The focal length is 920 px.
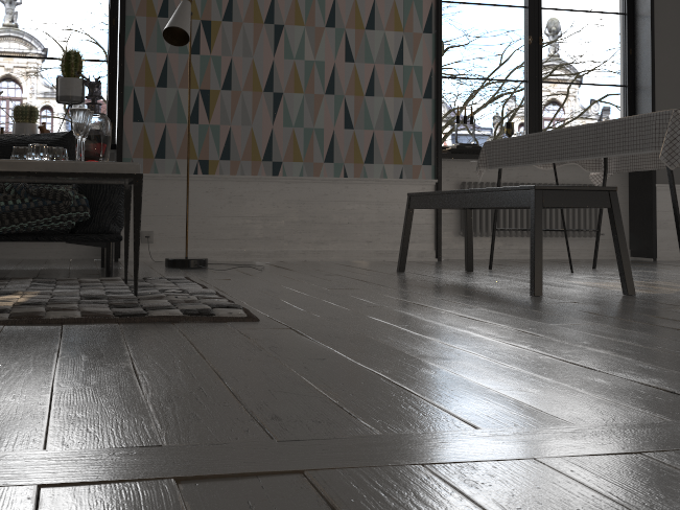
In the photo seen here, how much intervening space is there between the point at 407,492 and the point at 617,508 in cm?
23

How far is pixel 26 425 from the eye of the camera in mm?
1394

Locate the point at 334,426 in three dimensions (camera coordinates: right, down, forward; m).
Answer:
(-0.01, 0.26, 1.43)

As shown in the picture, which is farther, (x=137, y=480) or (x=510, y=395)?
(x=510, y=395)

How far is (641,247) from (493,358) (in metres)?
5.69

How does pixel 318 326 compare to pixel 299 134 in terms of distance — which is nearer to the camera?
pixel 318 326

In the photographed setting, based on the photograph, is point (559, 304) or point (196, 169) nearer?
point (559, 304)

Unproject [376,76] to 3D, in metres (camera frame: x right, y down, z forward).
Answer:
(0.27, -1.30, 6.67)

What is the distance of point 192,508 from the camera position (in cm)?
104

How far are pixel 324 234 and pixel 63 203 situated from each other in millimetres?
2495

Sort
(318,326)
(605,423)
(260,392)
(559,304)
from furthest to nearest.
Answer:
1. (559,304)
2. (318,326)
3. (260,392)
4. (605,423)

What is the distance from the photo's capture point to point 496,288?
4.22m

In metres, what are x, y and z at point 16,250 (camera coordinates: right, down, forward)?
(-2.23, -0.03, 6.29)

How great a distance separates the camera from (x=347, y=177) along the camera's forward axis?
6.64m

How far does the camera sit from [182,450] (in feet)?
4.16

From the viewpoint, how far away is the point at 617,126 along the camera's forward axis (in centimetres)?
430

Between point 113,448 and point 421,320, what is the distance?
1737 millimetres

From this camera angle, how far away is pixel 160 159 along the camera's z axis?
6268 mm

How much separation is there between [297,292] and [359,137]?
2.94m

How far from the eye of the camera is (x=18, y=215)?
438cm

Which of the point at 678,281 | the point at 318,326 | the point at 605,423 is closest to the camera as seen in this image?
the point at 605,423

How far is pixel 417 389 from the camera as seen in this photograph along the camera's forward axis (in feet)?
5.68

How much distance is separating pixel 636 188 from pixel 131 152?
13.1ft
